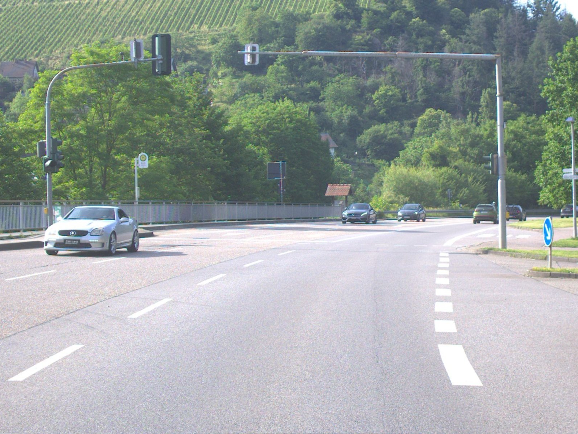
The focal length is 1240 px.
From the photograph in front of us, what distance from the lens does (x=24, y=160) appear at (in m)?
58.3

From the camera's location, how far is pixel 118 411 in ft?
29.3

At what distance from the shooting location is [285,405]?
939 centimetres

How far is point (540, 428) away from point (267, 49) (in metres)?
30.7

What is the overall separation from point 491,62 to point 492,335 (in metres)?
24.1

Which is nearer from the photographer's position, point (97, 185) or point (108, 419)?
point (108, 419)

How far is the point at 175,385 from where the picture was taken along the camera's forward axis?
10220mm

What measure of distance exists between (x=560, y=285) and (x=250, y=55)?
16.6 m

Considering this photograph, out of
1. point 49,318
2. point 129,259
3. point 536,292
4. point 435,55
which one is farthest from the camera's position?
point 435,55

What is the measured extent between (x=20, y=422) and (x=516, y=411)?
3612 millimetres

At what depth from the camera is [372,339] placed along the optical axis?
1408cm

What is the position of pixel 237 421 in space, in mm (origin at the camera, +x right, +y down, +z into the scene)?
(-353, 1399, 8532)

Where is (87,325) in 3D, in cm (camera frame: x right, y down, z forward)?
(-238, 128, 1469)

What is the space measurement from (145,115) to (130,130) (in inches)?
176

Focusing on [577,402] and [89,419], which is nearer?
[89,419]

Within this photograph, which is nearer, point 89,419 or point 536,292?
point 89,419

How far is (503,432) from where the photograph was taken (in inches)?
331

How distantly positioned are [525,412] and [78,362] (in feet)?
14.4

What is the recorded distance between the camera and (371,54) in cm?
3801

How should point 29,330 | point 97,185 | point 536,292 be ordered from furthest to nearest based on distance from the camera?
point 97,185
point 536,292
point 29,330

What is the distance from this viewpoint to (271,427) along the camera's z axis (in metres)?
8.37

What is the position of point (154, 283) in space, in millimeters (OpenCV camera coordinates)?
(-2378, 1172, 21912)

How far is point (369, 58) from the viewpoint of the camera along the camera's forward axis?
125ft
